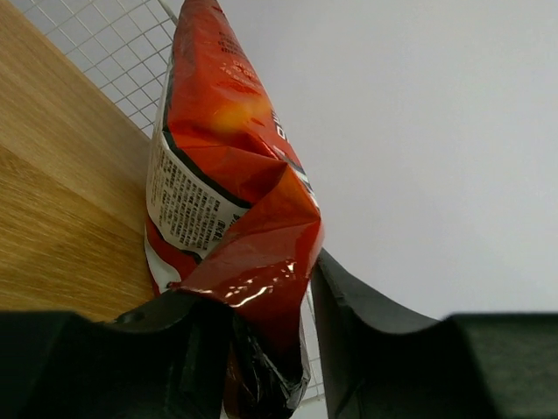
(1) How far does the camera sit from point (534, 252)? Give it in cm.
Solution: Maybe 40.0 cm.
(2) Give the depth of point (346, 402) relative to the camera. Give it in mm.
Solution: Close to 76 mm.
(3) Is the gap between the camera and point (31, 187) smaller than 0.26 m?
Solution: Yes.
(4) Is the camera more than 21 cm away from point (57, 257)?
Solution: No.
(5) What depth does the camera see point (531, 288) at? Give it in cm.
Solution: It's roughly 41.0 cm from the lens.
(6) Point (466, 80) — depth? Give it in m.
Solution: 0.366 m or so.
